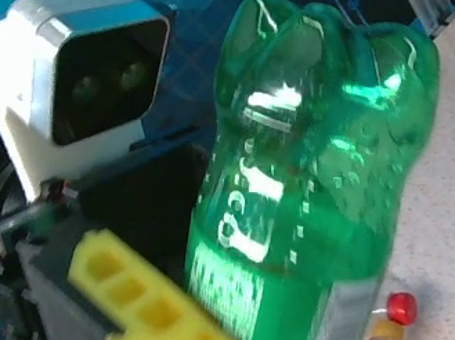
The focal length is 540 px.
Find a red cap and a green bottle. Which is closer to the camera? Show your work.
Red cap: at (400, 303), depth ≈ 49.7 cm
Green bottle: at (327, 100), depth ≈ 13.5 cm
Depths: 13.5 < 49.7
Closer to the camera: green bottle
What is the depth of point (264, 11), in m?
0.145
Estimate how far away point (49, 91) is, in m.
0.157
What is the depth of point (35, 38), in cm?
15.0
